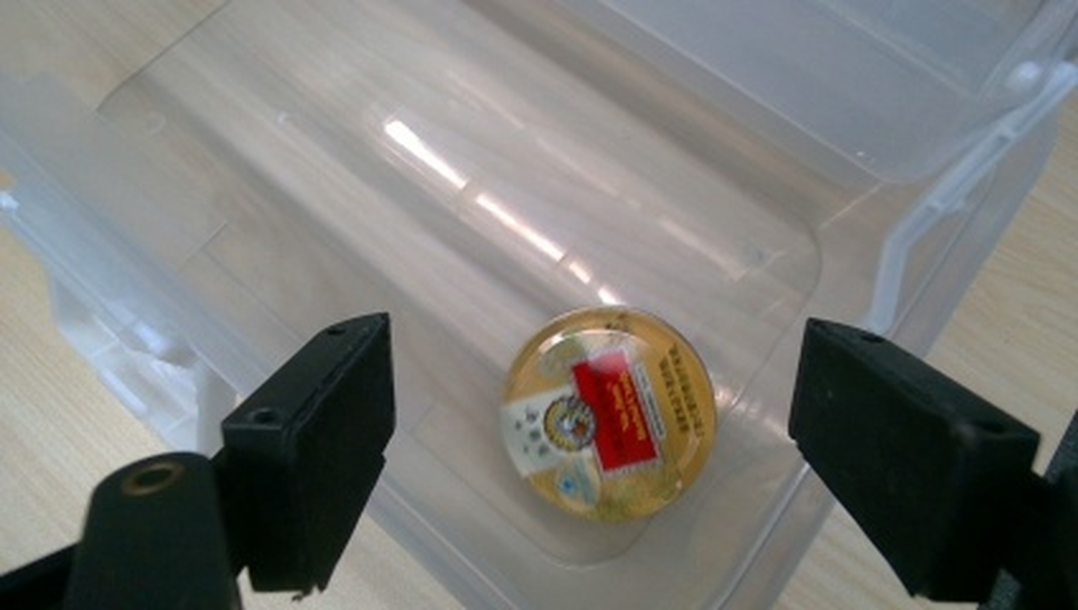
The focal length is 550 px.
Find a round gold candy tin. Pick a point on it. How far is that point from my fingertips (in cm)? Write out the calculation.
Where the fingertips would meet: pixel (581, 336), depth ≈ 11.2 cm
Round gold candy tin: pixel (608, 402), depth ≈ 18.3 cm
Ahead = object depth − fingertip depth = 18.3 − 11.2 = 7.1 cm
Right of the fingertips ≈ 1.5 cm
Down from the fingertips ≈ 2.6 cm
Distance = √(ahead² + right² + down²) = √(7.1² + 1.5² + 2.6²) = 7.7 cm
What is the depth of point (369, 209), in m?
0.243
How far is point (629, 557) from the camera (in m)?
0.201
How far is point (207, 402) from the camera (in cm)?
13.9
